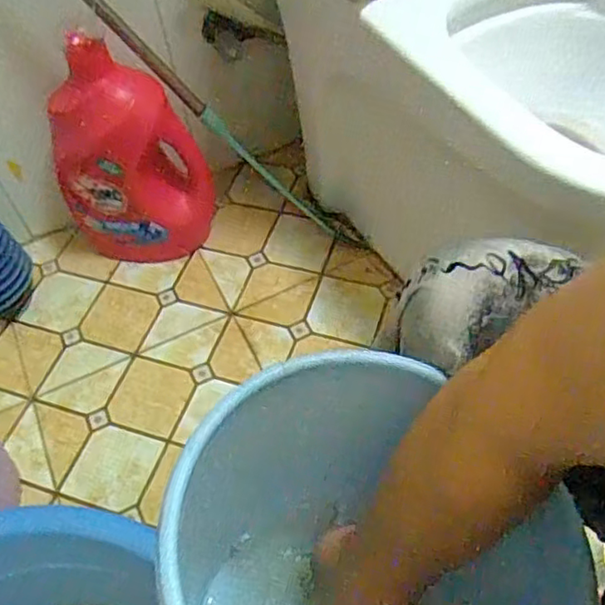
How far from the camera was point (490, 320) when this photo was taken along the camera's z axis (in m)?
0.365

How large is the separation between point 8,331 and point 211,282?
12.36 inches

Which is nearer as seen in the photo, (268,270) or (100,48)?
(100,48)

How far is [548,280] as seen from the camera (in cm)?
37.0

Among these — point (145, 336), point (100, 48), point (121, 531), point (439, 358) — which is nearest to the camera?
point (439, 358)

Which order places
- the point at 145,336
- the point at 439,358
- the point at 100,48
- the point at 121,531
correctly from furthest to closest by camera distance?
the point at 145,336 > the point at 100,48 > the point at 121,531 > the point at 439,358

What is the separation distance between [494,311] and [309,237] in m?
0.676

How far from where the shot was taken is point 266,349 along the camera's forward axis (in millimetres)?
900

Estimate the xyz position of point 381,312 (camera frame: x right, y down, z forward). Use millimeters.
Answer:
(117, 14, 924)

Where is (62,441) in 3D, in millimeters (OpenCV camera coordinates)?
(-320, 186, 831)

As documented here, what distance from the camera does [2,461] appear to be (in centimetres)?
80.5

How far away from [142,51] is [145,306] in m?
0.362

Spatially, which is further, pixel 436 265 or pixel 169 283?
pixel 169 283

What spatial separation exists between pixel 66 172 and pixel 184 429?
1.296 feet

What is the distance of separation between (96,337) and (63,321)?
6.6 cm

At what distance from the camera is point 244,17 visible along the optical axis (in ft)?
3.012

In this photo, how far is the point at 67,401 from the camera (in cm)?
87.0

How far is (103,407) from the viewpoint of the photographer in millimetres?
860

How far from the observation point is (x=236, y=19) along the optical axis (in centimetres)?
92.1

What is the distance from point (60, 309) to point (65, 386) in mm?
144

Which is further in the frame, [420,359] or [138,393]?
[138,393]

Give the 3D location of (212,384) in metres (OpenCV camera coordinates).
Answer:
(-0.125, 0.114, 0.870)

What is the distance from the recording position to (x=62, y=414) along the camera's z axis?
859 mm
